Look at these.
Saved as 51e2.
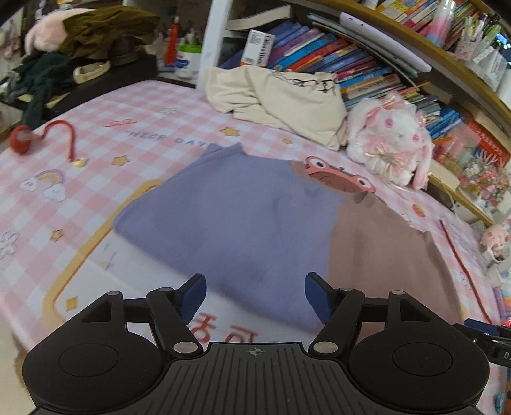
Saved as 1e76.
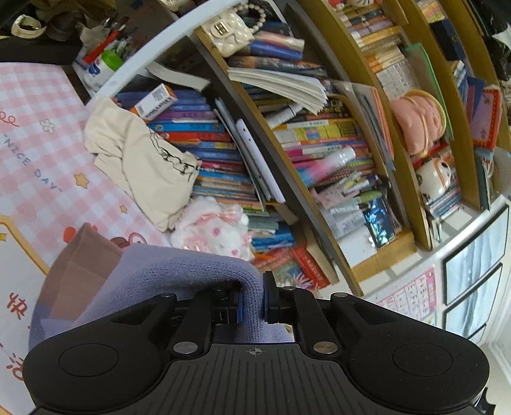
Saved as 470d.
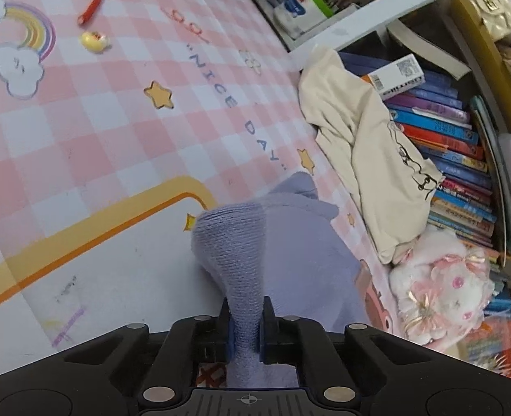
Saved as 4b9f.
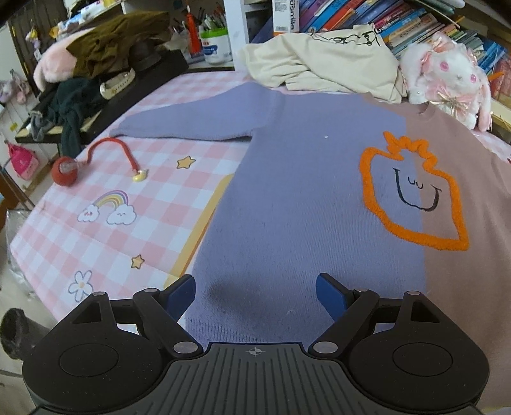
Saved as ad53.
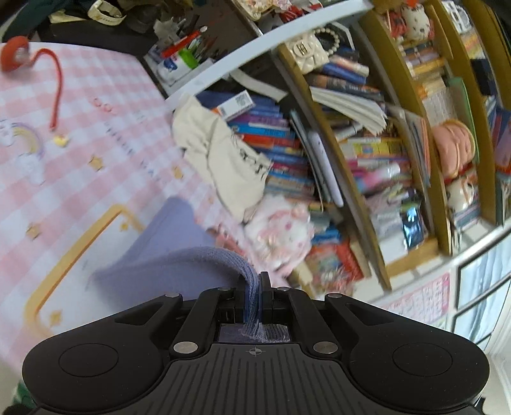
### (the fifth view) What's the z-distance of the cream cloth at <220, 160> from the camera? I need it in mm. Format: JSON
{"result_mm": 577}

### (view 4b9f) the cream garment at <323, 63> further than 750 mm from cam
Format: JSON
{"result": false}

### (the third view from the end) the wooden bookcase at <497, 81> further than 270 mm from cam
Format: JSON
{"result": true}

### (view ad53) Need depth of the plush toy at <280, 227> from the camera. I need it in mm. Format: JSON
{"result_mm": 618}

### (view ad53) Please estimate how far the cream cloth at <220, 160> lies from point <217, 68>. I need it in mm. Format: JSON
{"result_mm": 238}

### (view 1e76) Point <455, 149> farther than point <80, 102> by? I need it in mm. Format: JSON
{"result_mm": 160}

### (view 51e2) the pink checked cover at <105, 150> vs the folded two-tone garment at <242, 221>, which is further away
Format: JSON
{"result": "pink checked cover"}

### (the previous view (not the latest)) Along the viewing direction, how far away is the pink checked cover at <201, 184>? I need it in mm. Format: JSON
{"result_mm": 267}

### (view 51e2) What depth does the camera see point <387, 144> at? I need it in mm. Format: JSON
{"result_mm": 407}

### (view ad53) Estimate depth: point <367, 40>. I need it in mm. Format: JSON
{"result_mm": 521}

